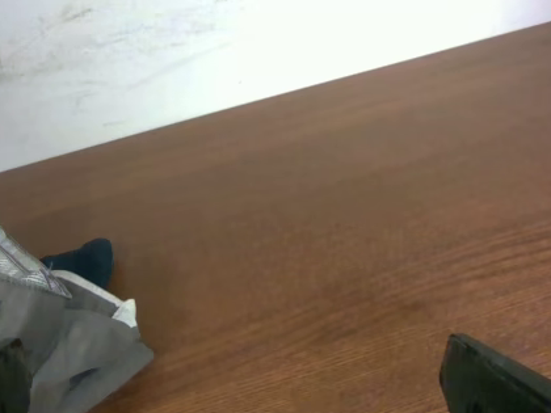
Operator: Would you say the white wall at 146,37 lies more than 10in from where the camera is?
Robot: Yes.
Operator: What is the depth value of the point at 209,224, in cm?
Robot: 40.4cm.
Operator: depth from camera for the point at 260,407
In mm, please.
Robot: 254mm.
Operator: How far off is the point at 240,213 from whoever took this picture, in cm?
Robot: 41.1cm.
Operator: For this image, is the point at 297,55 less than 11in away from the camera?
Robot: No.
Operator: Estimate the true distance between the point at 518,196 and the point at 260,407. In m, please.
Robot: 0.284m.
